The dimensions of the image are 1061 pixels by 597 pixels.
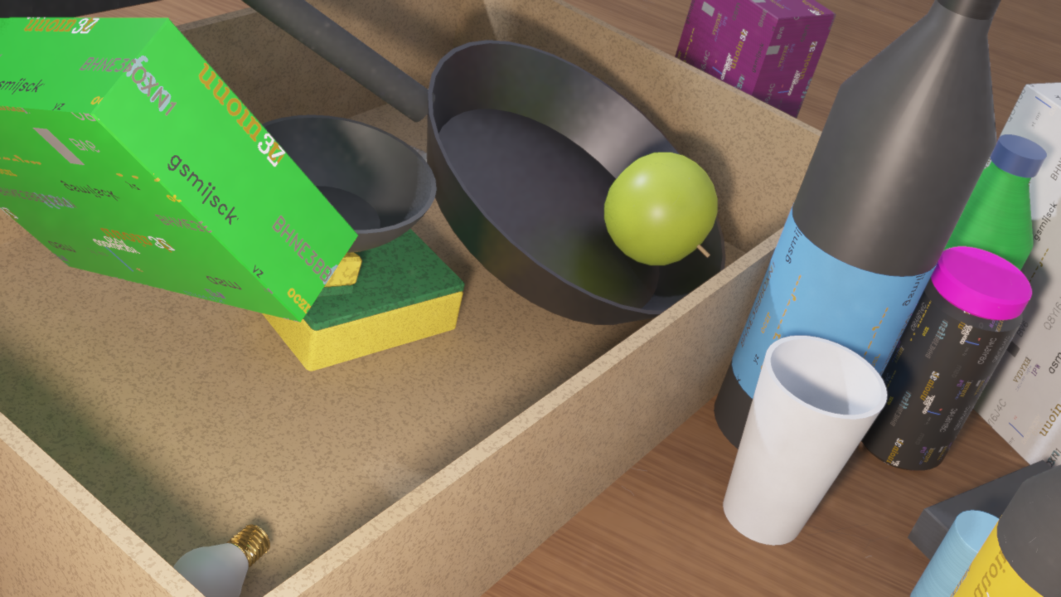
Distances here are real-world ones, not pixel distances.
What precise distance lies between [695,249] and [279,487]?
13.89 inches

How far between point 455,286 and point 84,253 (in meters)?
0.225

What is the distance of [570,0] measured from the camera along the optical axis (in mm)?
1293

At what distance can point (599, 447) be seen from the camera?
653mm

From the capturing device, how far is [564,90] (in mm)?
885

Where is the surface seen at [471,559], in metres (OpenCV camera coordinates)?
(-0.029, 0.127, 0.582)

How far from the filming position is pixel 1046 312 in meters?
0.780

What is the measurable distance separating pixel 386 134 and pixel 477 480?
0.946ft

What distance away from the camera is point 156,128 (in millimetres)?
493

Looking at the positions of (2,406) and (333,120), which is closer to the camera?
(2,406)

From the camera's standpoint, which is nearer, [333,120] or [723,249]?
[333,120]

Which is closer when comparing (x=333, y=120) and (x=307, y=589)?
(x=307, y=589)

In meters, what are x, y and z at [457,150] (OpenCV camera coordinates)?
(-0.049, -0.100, 0.806)

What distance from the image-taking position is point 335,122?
74.7cm

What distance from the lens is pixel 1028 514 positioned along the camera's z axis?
53.1 centimetres

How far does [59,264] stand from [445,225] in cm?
27.0

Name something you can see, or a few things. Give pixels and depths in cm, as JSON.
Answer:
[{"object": "pan", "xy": [525, 167], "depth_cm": 83.9}, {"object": "sponge", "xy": [378, 306], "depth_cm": 73.0}]

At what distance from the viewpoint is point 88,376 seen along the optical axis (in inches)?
27.01
